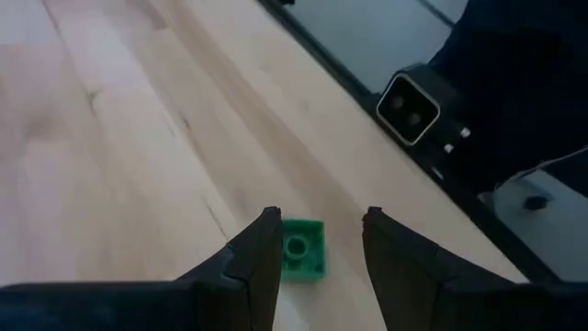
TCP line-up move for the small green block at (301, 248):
0.7 cm left / 4.6 cm down
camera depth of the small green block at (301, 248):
17.1 cm
